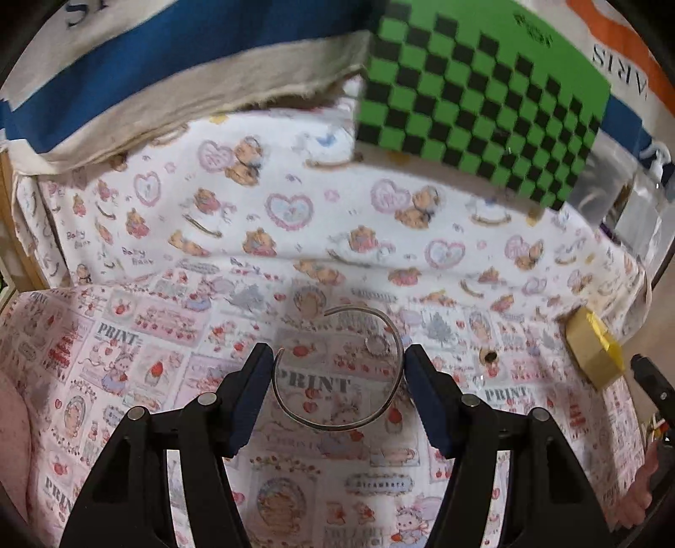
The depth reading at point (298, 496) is 10.8 centimetres.
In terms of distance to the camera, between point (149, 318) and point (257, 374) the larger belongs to point (149, 318).
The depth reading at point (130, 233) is 19.5 centimetres.
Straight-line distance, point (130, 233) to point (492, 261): 34.9 centimetres.
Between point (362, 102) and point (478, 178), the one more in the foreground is point (362, 102).
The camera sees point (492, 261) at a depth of 20.6 centimetres.
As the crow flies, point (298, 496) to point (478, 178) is 23.8 centimetres.
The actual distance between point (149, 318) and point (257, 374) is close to 15.2 centimetres.
